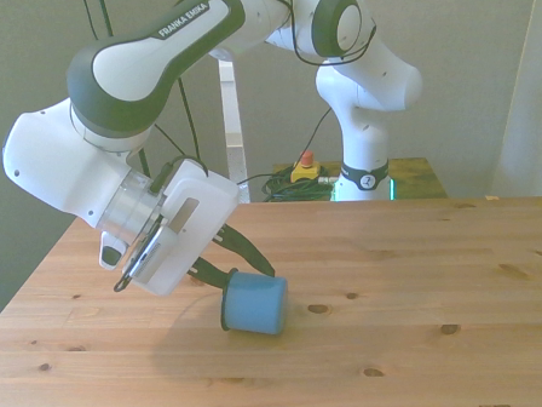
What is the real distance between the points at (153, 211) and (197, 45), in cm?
20.1
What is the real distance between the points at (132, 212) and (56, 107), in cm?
15.4
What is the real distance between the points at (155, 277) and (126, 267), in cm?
4.1
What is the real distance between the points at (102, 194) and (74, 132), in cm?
8.5
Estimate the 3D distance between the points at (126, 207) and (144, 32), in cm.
19.3
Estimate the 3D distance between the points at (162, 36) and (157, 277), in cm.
29.7
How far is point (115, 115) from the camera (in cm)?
48.0
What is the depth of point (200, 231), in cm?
57.6
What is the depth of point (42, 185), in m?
0.517
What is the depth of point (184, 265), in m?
0.611
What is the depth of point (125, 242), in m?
0.563
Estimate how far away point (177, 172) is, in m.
0.545
